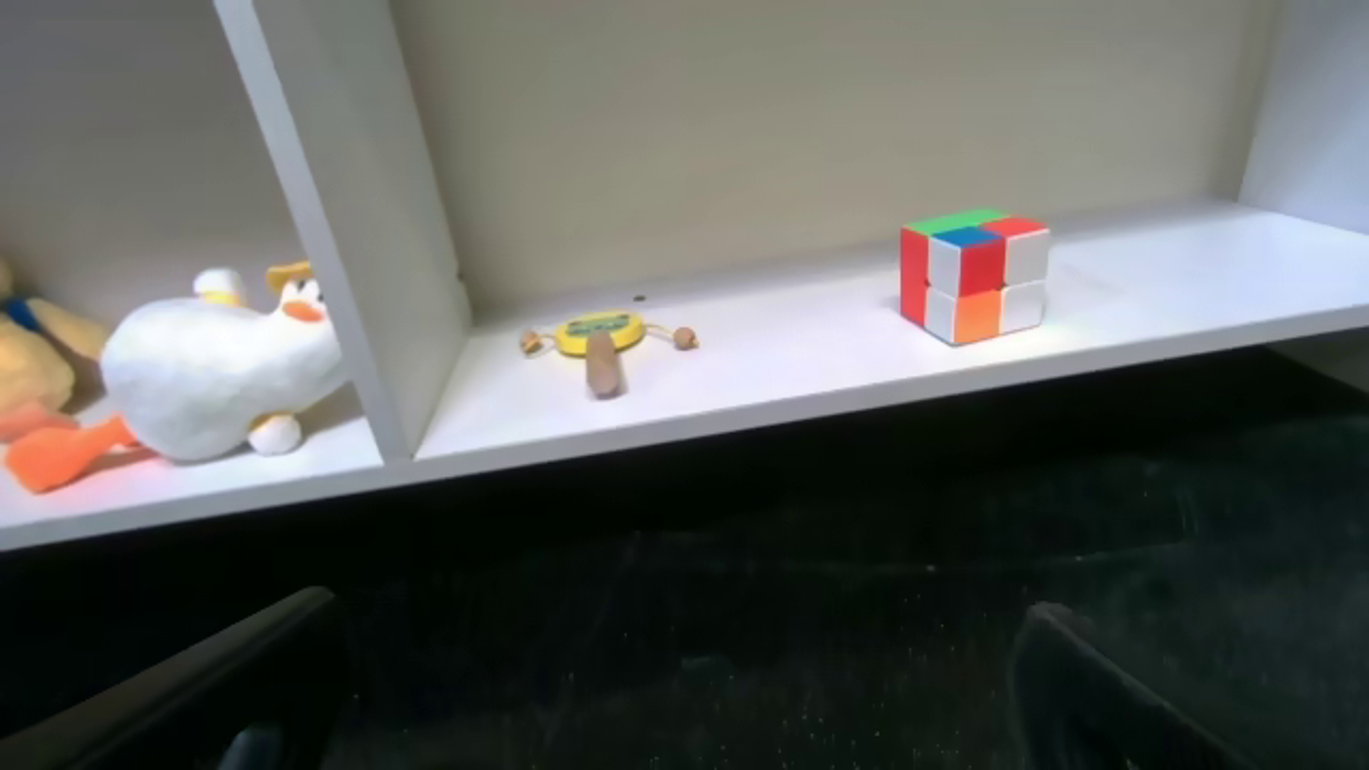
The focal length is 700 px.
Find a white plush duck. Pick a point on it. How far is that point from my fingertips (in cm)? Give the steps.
Where the fingertips would meet: pixel (682, 606), depth ≈ 9.9 cm
White plush duck: pixel (217, 366), depth ≈ 31.3 cm
Forward = object depth - fingertip depth = 31.3 - 9.9 = 21.4 cm
Right of the fingertips ≈ -20.9 cm
Down from the fingertips ≈ -4.2 cm
Straight-line distance = √(forward² + right² + down²) = √(21.4² + (-20.9)² + (-4.2)²) = 30.2 cm
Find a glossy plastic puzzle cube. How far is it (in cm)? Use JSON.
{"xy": [972, 253], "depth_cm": 31.9}
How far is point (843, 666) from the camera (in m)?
0.287
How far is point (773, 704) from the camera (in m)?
0.276
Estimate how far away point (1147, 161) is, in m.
0.485
